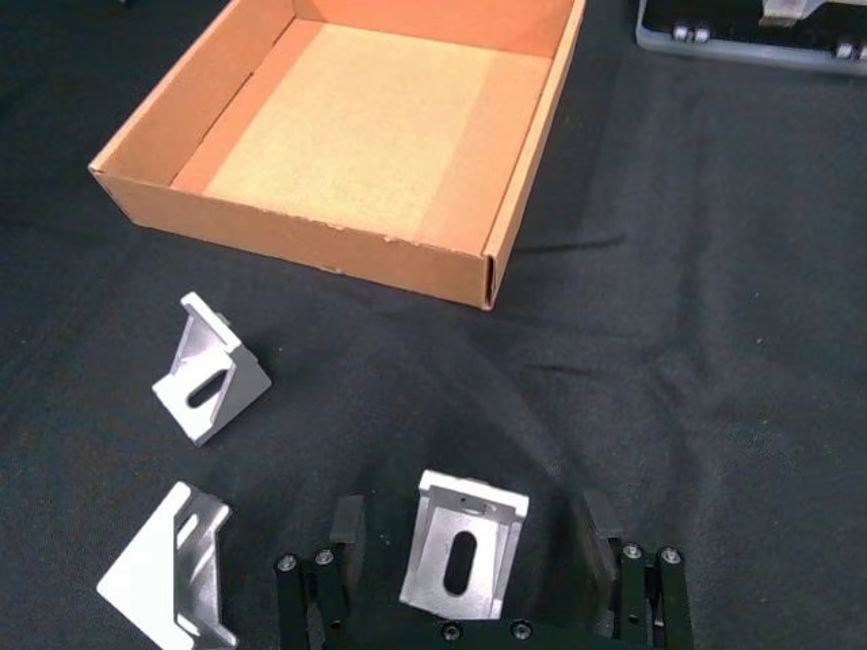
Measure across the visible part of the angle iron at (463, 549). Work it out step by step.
True size ≈ 3.5 cm
Endpoints: (415, 538), (512, 562)
Size in the image = sqrt((512 - 415)^2 + (562 - 538)^2) = 100 px
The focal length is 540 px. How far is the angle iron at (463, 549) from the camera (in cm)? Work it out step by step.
Depth = focal length * true size / size in the image = 540 * 3.5 / 100 = 18.9 cm
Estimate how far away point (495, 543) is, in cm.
19.2
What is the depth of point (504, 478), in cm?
21.3
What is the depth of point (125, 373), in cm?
24.1
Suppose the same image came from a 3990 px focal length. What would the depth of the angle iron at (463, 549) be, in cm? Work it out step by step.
Depth = focal length * true size / size in the image = 3990 * 3.5 / 100 = 139.7 cm
